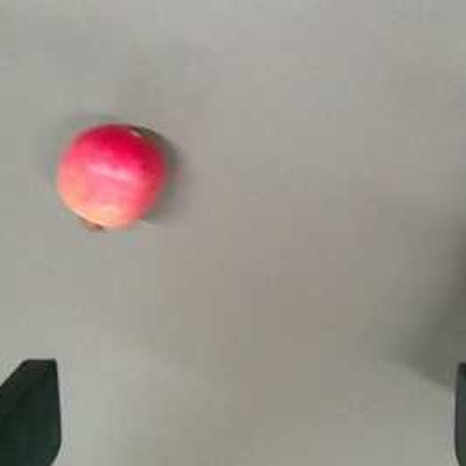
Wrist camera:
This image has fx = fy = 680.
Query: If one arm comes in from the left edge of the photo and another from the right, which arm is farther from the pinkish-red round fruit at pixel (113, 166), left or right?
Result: right
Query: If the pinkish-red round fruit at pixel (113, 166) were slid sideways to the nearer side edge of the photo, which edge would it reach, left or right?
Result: left
